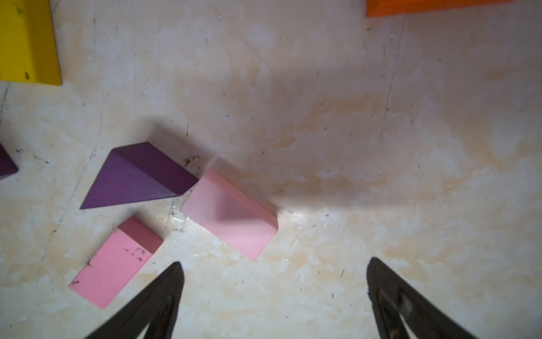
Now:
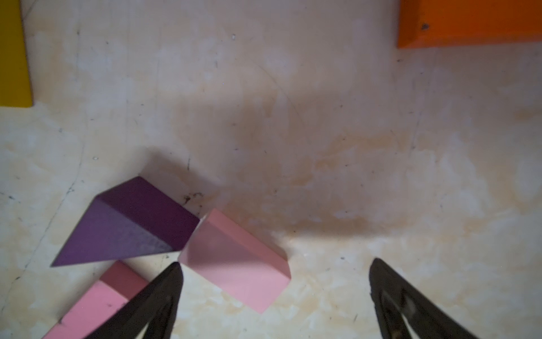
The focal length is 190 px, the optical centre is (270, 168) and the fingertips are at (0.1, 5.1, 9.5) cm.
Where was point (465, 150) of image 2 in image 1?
[439, 111]
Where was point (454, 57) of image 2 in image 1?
[422, 22]
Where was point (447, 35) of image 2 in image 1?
[407, 0]
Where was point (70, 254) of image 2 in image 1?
[94, 198]
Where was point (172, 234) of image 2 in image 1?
[175, 184]
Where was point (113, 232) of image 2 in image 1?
[127, 180]
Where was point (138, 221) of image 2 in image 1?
[147, 171]
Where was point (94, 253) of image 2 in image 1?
[113, 198]
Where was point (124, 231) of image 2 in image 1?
[136, 179]
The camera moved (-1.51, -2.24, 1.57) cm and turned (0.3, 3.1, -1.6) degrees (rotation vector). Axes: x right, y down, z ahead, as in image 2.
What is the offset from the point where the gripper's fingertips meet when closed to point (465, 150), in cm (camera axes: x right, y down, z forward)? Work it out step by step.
Match in image 1: (439, 111)
Lens distortion: small
With the camera's turn undone = (439, 111) rotated by (-0.3, -3.1, 1.6) degrees = (423, 119)
Disparity in x = 423 - 465 = -42 px
Pixels from centre = 423 - 270 = 153 px
Depth = (focal length · move right - pixels from centre · move ahead) / disparity = (190 · (-1.51) - 153 · 1.57) / (-42) = (-286.9 - 240.21) / (-42) = -527.11 / (-42) = 12.6 cm
Right of the camera ≈ 13.0 cm
Down from the camera ≈ -1.0 cm
Offset = (right, down, depth) - fingertips = (13.0, -1.0, 12.6) - (0.1, 5.1, 9.5) = (12.9, -6.1, 3.1) cm
Would closing now pinch that exact spot? no
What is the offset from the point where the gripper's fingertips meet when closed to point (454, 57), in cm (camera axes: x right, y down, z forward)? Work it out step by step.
Match in image 1: (422, 22)
Lens distortion: small
With the camera's turn undone = (422, 22) rotated by (-0.3, -3.1, 1.6) degrees = (409, 33)
Disparity in x = 409 - 454 = -45 px
Pixels from centre = 409 - 270 = 139 px
Depth = (focal length · move right - pixels from centre · move ahead) / disparity = (190 · (-1.51) - 139 · 1.57) / (-45) = (-286.9 - 218.23) / (-45) = -505.13 / (-45) = 11.2 cm
Right of the camera ≈ 10.9 cm
Down from the camera ≈ -6.1 cm
Offset = (right, down, depth) - fingertips = (10.9, -6.1, 11.2) - (0.1, 5.1, 9.5) = (10.8, -11.2, 1.7) cm
Would closing now pinch that exact spot? no
